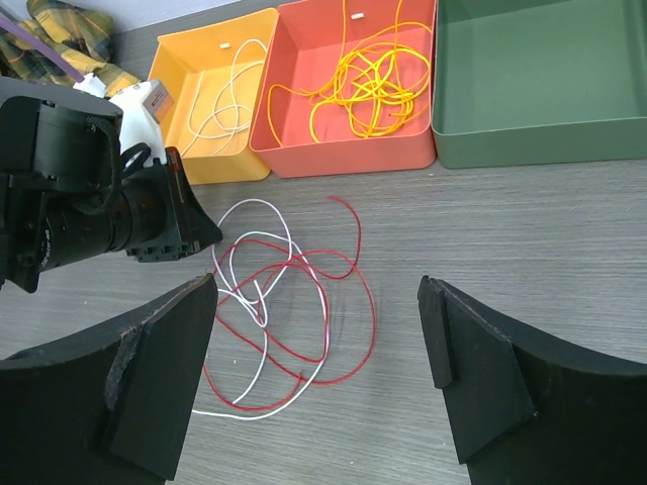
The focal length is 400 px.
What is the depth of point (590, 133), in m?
0.303
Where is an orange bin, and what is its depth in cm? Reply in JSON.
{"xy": [306, 47], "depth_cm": 50.7}
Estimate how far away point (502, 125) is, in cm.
37.9
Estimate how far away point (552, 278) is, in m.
0.317
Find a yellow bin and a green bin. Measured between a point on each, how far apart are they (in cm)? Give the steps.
Yellow bin: pixel (209, 66), depth ≈ 56.0 cm
Green bin: pixel (542, 78), depth ≈ 38.3 cm
Difference across the image ≈ 38.7 cm
Depth difference = 56.0 − 38.3 = 17.7 cm
Distance = √(difference across the image² + depth difference²) = √(38.7² + 17.7²) = 42.6 cm
